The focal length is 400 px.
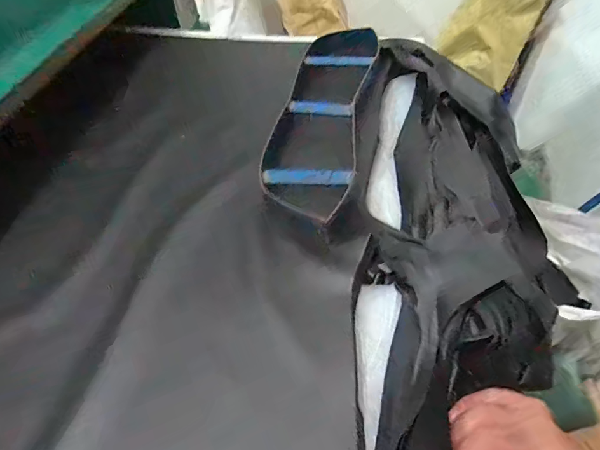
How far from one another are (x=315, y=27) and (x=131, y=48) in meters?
1.10

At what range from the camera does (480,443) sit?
10.81 inches

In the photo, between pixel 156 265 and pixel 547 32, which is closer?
pixel 156 265

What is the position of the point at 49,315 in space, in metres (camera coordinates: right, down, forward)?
(-0.225, 0.081, 0.359)

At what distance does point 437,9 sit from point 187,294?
6.156ft

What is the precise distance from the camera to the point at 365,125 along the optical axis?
515 mm

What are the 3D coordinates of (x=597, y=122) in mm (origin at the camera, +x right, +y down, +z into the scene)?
(1157, -397, 1557)

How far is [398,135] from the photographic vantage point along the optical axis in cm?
53.6

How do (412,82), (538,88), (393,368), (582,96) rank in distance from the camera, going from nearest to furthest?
1. (393,368)
2. (412,82)
3. (582,96)
4. (538,88)

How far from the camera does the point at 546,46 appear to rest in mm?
1639

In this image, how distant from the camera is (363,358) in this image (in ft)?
1.16

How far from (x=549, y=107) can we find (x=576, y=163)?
27.4cm

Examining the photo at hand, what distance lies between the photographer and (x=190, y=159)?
60.2 centimetres

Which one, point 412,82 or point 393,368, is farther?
point 412,82

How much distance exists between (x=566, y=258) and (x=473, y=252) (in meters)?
0.94

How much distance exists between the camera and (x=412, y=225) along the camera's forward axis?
1.324 feet

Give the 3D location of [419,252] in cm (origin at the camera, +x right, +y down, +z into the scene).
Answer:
(10.9, 2.5, 36.4)

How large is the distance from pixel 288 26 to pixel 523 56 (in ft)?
3.31

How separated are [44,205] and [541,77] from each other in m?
1.93

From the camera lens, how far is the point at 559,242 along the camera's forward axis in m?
1.09

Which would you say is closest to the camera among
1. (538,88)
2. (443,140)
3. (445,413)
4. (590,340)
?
(445,413)

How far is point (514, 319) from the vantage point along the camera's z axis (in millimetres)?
327

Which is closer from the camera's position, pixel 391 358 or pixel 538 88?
pixel 391 358
